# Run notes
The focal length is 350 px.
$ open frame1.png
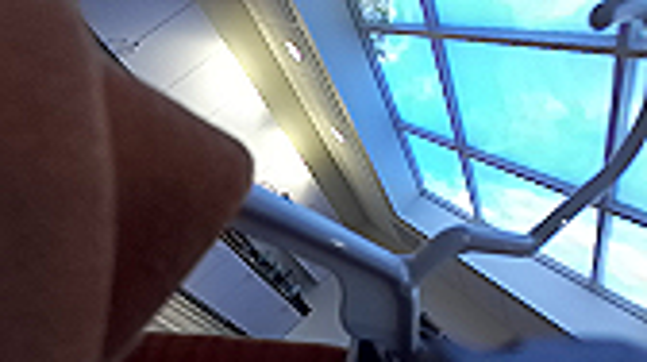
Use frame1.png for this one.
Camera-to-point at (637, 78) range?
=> I'd say 167cm.
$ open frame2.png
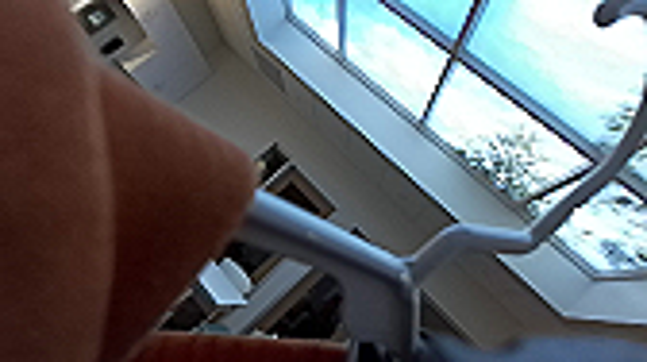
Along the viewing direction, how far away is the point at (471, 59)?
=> Maybe 218cm.
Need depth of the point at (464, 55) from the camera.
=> About 218cm from the camera.
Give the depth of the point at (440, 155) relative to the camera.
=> Its depth is about 287cm.
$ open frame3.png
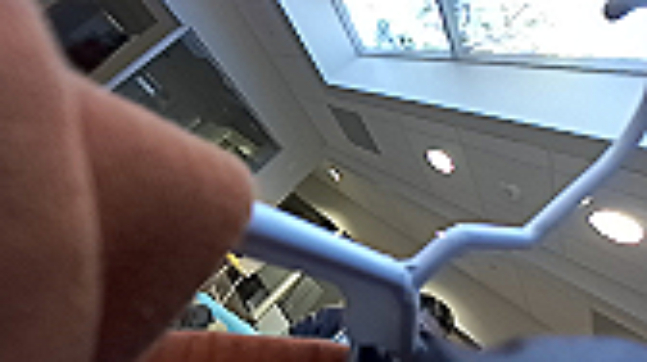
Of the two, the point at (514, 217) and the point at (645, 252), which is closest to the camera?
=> The point at (645, 252) is the nearer one.
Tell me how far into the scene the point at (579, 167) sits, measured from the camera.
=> 174cm from the camera.
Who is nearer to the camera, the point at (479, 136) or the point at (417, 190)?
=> That would be the point at (479, 136).
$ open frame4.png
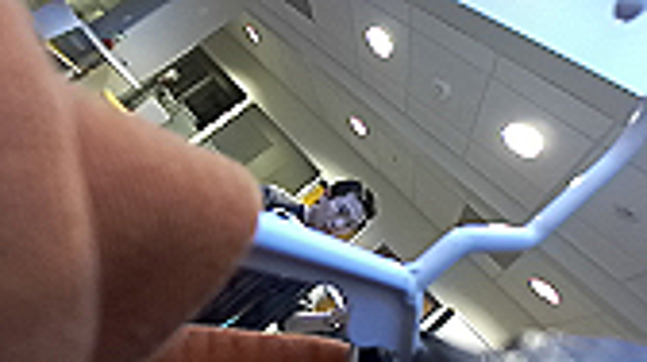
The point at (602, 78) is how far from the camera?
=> About 145cm from the camera.
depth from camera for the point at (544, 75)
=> Maybe 165cm.
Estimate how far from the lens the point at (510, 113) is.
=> 195cm or so.
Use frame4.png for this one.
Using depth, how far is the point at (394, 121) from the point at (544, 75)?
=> Around 125cm.
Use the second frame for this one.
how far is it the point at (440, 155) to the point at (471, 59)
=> About 88cm apart.
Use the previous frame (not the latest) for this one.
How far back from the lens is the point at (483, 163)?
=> 234cm from the camera.
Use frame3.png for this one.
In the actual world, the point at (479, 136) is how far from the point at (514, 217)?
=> It's about 73cm.
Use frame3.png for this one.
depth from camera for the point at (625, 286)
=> I'd say 209cm.
